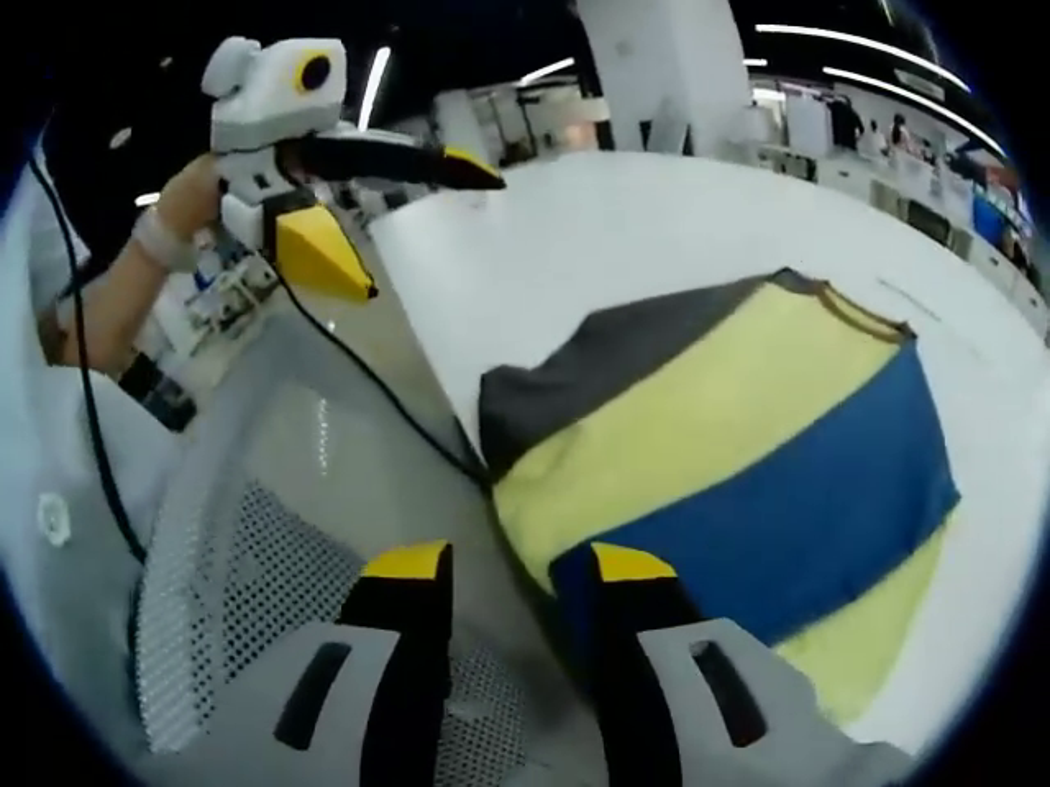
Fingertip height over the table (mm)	56
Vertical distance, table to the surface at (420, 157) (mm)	188
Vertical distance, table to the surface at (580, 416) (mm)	16
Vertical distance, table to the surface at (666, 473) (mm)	0
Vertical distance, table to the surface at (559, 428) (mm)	17
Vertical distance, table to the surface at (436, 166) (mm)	178
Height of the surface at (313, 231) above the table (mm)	177
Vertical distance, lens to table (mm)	182
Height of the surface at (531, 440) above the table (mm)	16
